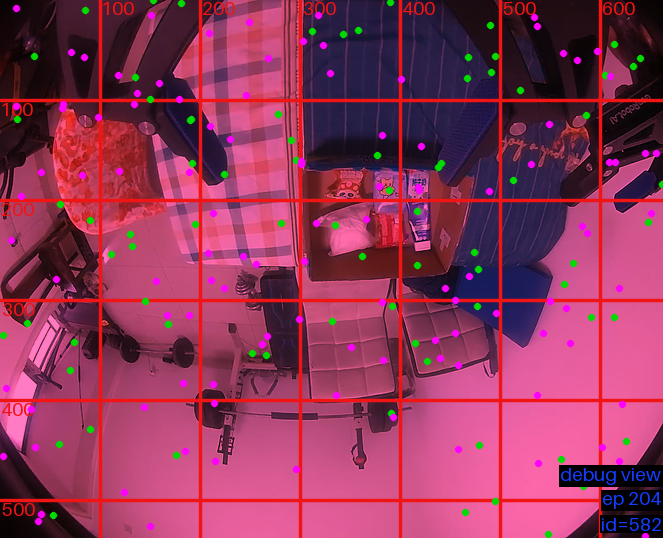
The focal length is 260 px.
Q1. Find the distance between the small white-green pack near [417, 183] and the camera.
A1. Approx. 54.1 centimeters.

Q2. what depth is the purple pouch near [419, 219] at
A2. Approx. 59.7 centimeters.

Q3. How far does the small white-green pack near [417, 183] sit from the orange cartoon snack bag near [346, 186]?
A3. Approx. 16.3 centimeters.

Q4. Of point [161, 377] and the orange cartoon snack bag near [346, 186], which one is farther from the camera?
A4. Point [161, 377].

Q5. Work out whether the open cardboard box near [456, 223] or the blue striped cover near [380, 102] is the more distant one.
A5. The open cardboard box.

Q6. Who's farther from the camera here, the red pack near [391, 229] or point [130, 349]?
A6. Point [130, 349].

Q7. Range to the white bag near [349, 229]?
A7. Approx. 58.2 centimeters.

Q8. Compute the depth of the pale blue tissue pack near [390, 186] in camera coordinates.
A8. Approx. 54.2 centimeters.

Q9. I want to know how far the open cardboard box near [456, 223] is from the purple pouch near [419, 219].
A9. Approx. 9.4 centimeters.

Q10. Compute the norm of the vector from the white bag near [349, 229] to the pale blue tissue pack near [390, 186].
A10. Approx. 13.4 centimeters.

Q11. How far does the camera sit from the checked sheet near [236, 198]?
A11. Approx. 55.7 centimeters.

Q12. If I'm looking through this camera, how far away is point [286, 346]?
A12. Approx. 163.4 centimeters.

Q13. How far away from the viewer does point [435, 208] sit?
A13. Approx. 60.1 centimeters.

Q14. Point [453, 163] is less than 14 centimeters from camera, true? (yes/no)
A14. Yes.

